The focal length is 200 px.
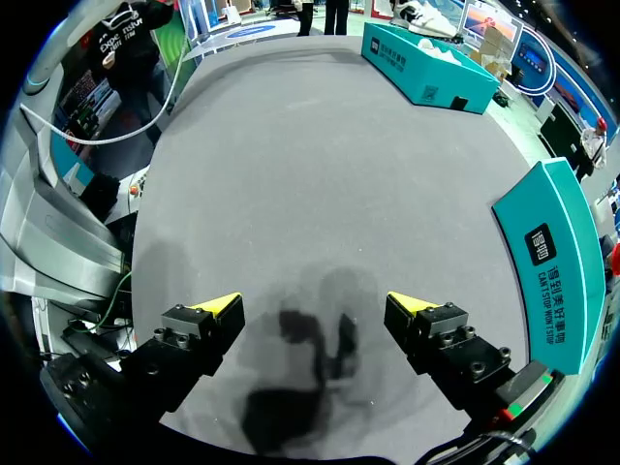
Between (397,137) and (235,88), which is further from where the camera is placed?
(235,88)

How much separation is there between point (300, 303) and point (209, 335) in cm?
16.5

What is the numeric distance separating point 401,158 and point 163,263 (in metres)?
0.415

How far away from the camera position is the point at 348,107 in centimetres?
37.7

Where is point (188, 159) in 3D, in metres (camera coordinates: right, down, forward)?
(-0.238, -0.120, 0.324)

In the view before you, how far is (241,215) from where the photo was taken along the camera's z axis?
0.890 ft

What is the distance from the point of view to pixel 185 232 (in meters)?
0.261

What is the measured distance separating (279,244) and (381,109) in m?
0.349

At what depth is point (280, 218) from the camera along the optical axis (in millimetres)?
268

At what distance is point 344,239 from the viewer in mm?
255

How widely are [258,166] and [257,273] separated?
0.550 ft

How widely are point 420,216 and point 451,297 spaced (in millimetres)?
125

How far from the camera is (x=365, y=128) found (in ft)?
1.136

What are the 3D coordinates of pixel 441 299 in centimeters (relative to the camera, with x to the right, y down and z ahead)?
(16.5, 10.0, 21.6)

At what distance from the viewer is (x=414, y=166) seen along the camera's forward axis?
307mm

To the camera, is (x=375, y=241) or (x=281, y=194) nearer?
(x=375, y=241)

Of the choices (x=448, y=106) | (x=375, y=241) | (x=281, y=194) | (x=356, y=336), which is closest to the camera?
(x=356, y=336)

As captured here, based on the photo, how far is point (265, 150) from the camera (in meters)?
0.322

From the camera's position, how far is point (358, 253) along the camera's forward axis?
0.247 metres

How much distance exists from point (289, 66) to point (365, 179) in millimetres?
474

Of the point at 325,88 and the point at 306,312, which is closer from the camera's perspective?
the point at 306,312

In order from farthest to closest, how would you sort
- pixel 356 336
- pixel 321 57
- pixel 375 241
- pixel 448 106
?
pixel 321 57, pixel 448 106, pixel 375 241, pixel 356 336

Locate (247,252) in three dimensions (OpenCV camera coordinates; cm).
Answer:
(-8.4, 3.8, 24.9)
